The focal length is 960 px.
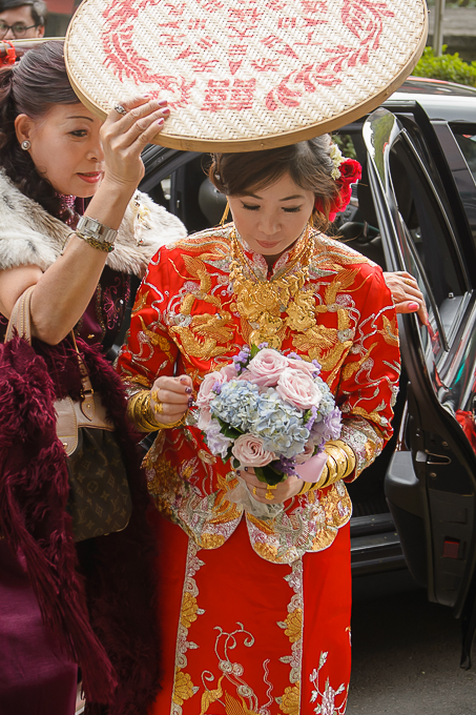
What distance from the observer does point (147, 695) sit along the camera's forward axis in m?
1.90

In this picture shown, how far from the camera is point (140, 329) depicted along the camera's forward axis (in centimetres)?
191

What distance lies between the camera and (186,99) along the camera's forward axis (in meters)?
1.53

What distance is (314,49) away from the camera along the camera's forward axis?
5.15ft

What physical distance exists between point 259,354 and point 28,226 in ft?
1.67

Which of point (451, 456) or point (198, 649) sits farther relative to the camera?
point (451, 456)

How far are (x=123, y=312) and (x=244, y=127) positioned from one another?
0.74m

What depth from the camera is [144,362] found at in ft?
6.38

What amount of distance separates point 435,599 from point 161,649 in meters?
1.01

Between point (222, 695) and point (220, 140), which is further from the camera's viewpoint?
point (222, 695)

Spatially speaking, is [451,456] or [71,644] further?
[451,456]

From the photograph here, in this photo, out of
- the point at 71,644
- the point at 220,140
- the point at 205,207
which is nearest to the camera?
the point at 220,140

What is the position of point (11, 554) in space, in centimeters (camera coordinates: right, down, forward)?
(-46, 40, 194)

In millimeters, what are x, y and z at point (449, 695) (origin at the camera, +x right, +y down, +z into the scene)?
(706, 1130, 3255)

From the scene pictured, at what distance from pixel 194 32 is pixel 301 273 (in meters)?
0.50

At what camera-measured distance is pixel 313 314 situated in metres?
1.86

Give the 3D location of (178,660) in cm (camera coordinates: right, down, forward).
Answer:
(-12, 60, 192)

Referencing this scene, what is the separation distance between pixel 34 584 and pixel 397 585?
174 centimetres

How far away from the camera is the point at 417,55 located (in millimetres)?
1538

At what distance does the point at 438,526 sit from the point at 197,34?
59.7 inches

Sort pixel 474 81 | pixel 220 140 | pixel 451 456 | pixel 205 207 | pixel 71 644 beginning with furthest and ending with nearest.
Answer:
pixel 474 81 → pixel 205 207 → pixel 451 456 → pixel 71 644 → pixel 220 140

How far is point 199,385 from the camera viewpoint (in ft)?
6.11

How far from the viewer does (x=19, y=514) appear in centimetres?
169
